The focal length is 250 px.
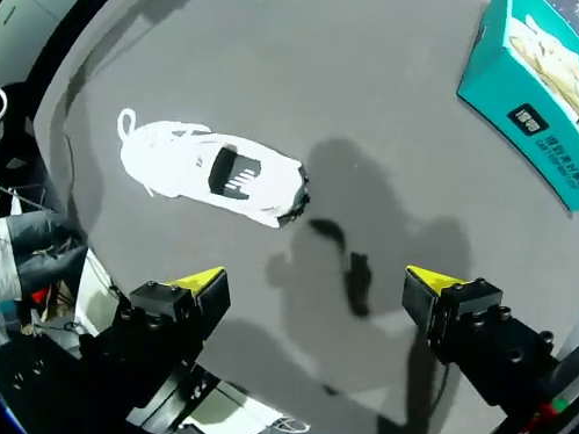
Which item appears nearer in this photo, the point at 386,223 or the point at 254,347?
the point at 386,223

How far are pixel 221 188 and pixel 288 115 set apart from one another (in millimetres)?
139

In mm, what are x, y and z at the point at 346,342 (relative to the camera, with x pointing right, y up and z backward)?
(78, -188, -322)

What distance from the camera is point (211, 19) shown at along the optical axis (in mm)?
340

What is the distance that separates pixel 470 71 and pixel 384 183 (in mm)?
239

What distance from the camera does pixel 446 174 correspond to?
29.5cm

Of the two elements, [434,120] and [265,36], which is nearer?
[434,120]

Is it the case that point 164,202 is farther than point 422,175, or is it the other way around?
point 164,202

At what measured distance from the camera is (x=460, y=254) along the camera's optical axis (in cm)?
29.5

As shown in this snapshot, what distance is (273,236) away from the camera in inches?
13.09

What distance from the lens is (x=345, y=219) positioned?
1.045 feet

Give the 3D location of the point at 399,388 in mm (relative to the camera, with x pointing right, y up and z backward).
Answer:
(172, -299, -311)

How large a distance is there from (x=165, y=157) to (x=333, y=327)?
0.318 metres

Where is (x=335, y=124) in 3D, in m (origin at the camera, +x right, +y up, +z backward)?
(0.063, 0.126, -0.316)

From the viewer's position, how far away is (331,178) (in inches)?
12.58

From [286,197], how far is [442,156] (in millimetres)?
237

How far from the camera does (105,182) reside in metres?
0.377

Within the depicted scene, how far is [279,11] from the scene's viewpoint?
0.322 meters

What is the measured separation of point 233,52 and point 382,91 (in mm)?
251

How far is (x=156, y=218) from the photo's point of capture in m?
0.359

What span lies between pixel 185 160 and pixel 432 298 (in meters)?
0.263
